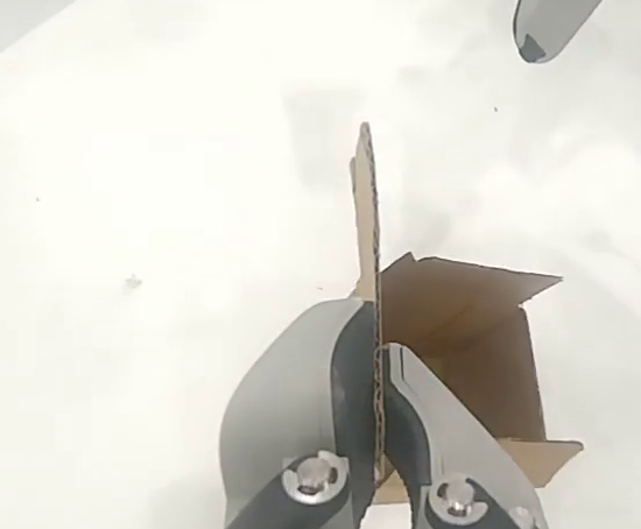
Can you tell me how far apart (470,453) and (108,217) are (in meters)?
0.304

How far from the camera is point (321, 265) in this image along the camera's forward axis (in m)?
0.337

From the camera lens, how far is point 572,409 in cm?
29.8

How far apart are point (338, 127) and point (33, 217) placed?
19.1 cm

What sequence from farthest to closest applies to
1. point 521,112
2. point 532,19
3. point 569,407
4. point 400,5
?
1. point 400,5
2. point 521,112
3. point 569,407
4. point 532,19

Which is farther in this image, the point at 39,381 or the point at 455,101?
the point at 455,101

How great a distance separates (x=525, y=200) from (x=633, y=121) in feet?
0.343

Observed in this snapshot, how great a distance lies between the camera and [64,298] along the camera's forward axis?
0.332 m

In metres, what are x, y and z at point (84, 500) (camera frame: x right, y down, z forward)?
(-0.123, 0.122, 0.286)

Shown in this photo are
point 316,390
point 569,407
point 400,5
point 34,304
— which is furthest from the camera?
point 400,5

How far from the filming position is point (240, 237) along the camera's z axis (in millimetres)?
345

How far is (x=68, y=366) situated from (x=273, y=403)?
0.247m

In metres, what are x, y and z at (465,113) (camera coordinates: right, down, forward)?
(0.096, -0.099, 0.378)

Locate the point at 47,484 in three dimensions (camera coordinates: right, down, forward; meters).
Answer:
(-0.143, 0.114, 0.290)

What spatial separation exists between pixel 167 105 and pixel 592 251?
28.3cm

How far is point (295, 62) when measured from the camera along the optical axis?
39.5 cm

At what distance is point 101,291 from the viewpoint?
33.3cm

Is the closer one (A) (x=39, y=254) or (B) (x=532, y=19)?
(B) (x=532, y=19)

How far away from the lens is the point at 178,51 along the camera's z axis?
1.310 ft

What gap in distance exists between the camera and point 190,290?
332 millimetres

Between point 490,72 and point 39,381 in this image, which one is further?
point 490,72

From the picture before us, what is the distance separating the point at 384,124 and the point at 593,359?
0.198 m

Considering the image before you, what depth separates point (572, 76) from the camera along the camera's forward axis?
1.277 ft
